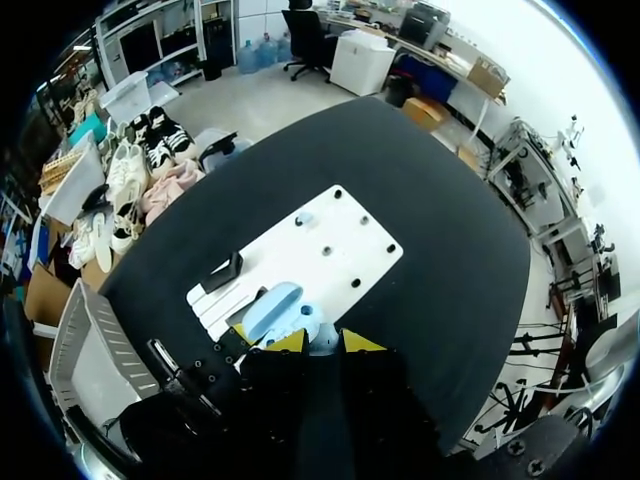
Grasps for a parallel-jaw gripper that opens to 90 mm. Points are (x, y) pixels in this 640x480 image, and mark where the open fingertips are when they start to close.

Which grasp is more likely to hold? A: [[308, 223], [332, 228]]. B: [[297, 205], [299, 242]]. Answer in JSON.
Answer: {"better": "B", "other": "finger_hits_object"}

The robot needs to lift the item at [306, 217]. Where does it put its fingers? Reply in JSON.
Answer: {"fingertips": [[290, 220], [314, 225]]}

